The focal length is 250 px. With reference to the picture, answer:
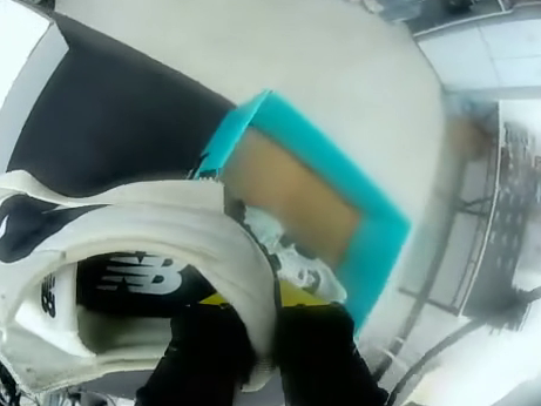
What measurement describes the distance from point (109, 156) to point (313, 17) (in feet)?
5.282

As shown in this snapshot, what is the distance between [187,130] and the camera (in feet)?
1.265

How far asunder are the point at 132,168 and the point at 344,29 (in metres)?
1.780

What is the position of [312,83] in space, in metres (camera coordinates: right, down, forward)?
(0.259, -0.716, 1.360)

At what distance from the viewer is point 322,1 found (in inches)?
51.52

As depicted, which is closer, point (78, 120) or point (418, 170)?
point (78, 120)

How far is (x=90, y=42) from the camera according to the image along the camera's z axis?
10.68 inches

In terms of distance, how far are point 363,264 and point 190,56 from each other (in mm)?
1156

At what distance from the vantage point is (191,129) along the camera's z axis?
1.276ft

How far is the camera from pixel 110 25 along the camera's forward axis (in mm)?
785

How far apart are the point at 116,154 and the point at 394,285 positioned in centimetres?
244.3

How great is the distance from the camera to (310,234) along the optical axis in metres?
0.523

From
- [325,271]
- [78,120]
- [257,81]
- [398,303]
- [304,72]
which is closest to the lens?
[78,120]

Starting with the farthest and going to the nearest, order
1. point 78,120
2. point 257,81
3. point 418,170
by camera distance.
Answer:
1. point 418,170
2. point 257,81
3. point 78,120

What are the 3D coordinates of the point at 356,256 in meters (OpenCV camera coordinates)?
(0.199, 0.126, 0.544)

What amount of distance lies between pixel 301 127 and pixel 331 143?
0.156ft

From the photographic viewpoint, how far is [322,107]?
4.647 ft

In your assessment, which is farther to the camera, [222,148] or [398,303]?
[398,303]

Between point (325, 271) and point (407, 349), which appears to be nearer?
point (325, 271)

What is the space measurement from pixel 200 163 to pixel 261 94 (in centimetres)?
14.9

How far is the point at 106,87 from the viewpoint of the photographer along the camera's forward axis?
0.306m

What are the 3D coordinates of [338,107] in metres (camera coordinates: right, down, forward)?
(0.443, -0.612, 1.474)

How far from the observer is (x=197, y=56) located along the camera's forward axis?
1034mm
